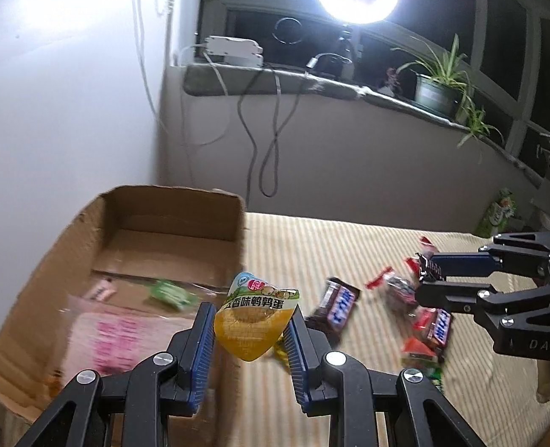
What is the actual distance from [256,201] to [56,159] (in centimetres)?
55.0

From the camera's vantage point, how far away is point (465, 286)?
0.12 m

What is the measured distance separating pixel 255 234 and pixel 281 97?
39.2 centimetres

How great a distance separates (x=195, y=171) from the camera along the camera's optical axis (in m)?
0.66

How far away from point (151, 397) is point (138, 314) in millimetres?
119

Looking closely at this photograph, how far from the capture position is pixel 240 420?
150 mm

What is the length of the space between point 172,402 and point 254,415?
0.13 m

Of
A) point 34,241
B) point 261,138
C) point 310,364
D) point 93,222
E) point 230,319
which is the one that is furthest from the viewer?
point 261,138

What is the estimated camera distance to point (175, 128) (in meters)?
0.59

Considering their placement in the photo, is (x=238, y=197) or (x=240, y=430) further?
(x=238, y=197)

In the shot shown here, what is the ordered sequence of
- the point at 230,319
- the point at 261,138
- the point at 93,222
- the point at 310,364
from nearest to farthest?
the point at 310,364, the point at 230,319, the point at 93,222, the point at 261,138

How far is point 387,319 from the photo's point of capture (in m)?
0.26

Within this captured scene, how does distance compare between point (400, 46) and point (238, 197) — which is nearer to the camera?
point (238, 197)

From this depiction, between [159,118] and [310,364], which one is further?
[159,118]

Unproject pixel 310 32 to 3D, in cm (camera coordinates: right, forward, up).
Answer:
(28.1, 142.9, 131.7)

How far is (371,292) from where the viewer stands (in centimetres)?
28.4

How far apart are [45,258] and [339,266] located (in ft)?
1.04

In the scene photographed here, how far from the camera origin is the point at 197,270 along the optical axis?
261mm

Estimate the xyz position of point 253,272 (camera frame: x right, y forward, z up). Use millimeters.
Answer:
(-23, 281, -53)

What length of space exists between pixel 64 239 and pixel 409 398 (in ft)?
0.90

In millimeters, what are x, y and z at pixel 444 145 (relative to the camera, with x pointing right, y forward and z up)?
(528, 656, 246)

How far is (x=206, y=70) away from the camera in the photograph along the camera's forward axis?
51.6cm

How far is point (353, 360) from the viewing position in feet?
0.25
